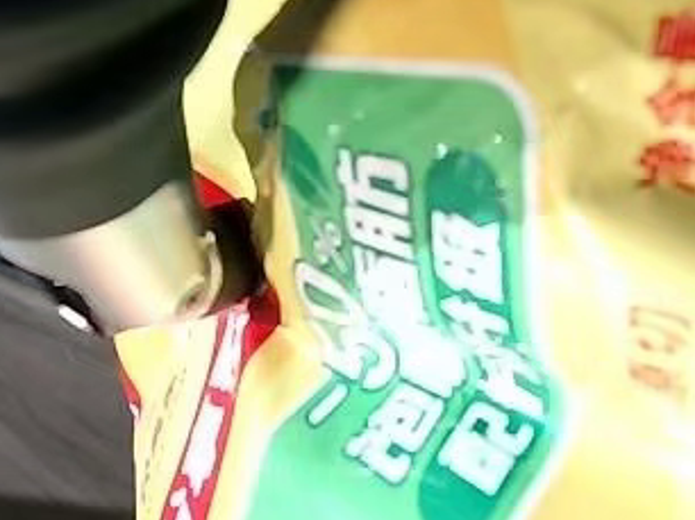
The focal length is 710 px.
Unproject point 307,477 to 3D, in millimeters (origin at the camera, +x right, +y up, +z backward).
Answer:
(-5, -27, -92)

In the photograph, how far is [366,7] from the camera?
83 mm

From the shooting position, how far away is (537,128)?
7.7cm

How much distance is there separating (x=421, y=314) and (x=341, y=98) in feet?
0.095

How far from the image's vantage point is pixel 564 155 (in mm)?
75

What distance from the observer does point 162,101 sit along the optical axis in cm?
7.4

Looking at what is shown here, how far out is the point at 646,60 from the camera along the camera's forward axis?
0.070 m

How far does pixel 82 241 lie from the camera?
0.286 ft

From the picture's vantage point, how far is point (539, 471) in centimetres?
7.8

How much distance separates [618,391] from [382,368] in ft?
0.093

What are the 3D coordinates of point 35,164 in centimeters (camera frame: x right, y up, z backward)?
(-3.1, 1.0, -7.3)

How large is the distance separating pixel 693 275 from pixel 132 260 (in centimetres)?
6.5

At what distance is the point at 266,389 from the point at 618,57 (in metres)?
0.063

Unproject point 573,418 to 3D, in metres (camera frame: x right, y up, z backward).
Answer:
(0.024, -0.017, -0.078)

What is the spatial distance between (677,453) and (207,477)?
2.66 inches

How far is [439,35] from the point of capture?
8.3 cm

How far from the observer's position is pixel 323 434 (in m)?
0.092

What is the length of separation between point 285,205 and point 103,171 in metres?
0.023
